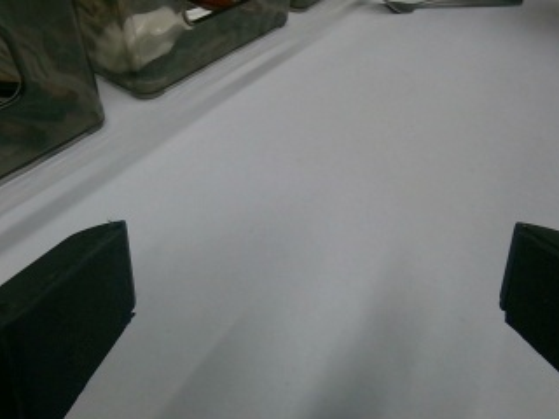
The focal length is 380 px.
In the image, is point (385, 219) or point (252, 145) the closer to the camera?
point (385, 219)

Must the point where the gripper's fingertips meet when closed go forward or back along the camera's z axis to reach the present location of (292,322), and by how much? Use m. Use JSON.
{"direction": "forward", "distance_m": 0.025}

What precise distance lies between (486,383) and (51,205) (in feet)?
0.60

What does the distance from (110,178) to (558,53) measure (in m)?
0.36

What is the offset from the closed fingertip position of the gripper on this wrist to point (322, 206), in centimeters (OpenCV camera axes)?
(0.9, -0.9, 6.3)

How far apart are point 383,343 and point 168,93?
0.17 metres

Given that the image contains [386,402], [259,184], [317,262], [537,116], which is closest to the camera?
[386,402]

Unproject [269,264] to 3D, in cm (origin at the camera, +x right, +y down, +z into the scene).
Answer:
(-0.4, 2.2, 15.3)

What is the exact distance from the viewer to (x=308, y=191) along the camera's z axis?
18.2cm

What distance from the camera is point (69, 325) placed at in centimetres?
6.6

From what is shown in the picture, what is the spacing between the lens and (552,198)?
198 millimetres

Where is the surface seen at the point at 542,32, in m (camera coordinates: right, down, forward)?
(0.240, -0.162, 0.341)

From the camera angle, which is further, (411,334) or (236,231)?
(236,231)

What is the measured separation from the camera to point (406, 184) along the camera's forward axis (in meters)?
0.19

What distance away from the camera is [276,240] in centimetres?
16.2

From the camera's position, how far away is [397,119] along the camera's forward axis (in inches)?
8.99

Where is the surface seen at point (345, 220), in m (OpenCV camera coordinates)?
(0.030, 0.005, 0.172)

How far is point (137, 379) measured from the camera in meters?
0.12

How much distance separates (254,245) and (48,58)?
11.3cm

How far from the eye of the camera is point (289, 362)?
12.9 cm

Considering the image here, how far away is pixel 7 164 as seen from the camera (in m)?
0.16

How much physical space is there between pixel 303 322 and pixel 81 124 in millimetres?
140

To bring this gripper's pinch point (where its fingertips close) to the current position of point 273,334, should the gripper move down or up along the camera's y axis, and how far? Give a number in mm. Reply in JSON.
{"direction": "down", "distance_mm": 37}

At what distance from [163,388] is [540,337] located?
104 millimetres

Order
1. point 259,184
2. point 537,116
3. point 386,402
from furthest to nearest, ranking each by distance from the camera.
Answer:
point 537,116, point 259,184, point 386,402

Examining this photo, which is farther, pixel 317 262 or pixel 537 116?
pixel 537 116

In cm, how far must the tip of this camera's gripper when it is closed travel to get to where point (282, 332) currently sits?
4.4
